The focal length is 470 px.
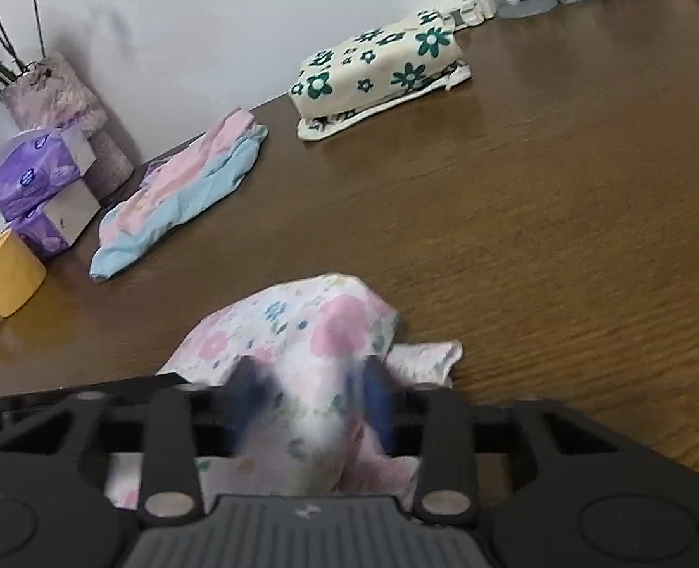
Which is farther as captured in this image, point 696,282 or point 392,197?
point 392,197

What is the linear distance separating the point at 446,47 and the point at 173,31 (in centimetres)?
43.3

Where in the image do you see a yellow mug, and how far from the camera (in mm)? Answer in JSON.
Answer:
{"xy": [0, 283], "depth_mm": 466}

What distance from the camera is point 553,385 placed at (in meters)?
0.167

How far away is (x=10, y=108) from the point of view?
1.763 ft

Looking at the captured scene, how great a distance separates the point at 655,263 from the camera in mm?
180

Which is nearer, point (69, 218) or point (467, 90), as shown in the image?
point (467, 90)

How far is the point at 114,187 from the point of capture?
2.144 feet

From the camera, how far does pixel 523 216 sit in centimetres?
24.1

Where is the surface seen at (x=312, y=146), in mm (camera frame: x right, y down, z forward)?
(-34, -130, 434)

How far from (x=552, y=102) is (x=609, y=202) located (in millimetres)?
130

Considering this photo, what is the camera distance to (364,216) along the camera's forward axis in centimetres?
30.6

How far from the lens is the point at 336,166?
0.378 meters

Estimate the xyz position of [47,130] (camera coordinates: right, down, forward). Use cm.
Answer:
(-39.2, -19.6, 50.1)

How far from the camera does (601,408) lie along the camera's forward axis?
150 mm

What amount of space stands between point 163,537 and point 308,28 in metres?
0.658

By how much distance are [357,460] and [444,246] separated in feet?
0.455

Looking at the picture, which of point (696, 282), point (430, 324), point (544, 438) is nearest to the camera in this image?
point (544, 438)
